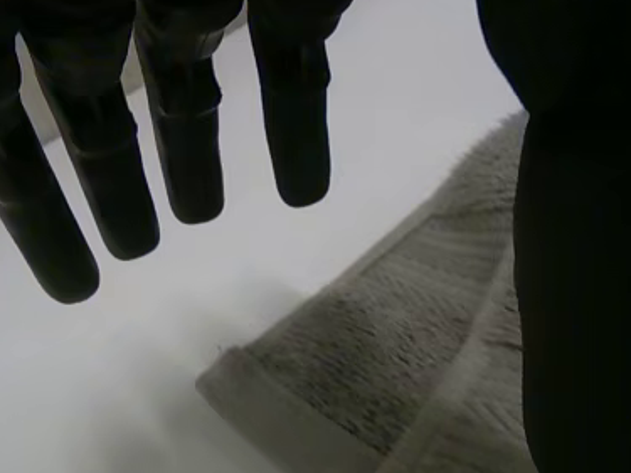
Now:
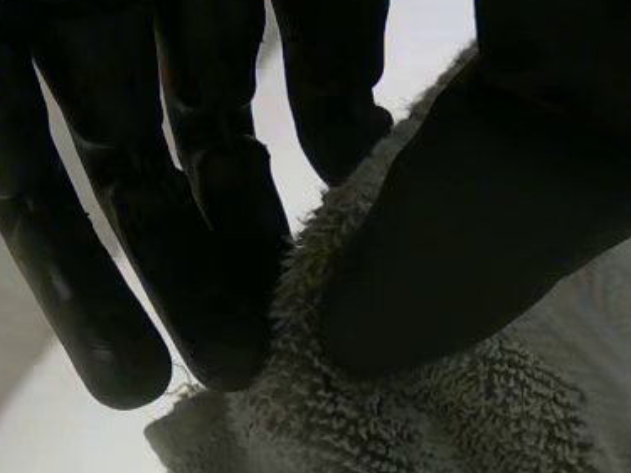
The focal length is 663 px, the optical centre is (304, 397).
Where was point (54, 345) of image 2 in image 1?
out of view
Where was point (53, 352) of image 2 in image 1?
out of view
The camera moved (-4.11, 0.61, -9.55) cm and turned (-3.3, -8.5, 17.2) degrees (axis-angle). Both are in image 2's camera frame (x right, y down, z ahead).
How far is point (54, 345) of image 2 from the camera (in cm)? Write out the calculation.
Same point in image 1: out of view, so can't triangulate
Depth ~ 66.3 cm
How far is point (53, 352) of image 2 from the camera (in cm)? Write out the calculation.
Same point in image 1: out of view, so can't triangulate
Depth ~ 65.8 cm
